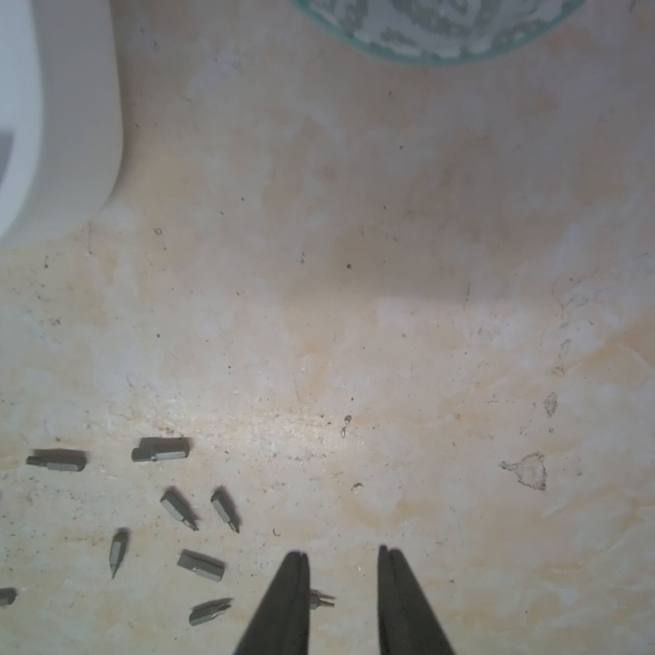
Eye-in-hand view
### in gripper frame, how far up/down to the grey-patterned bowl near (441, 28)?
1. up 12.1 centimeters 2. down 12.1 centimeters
1.

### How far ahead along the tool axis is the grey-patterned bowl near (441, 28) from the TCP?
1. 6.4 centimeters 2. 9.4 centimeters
2.

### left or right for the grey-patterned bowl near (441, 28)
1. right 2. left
1.

